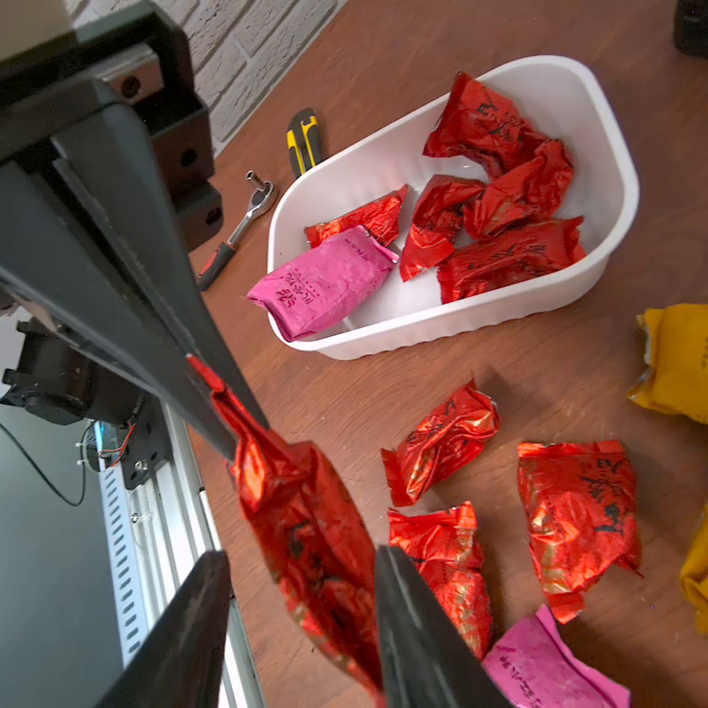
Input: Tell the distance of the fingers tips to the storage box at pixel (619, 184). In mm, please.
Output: About 287mm.
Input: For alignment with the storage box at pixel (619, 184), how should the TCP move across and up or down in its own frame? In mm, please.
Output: Right 193mm and up 63mm.
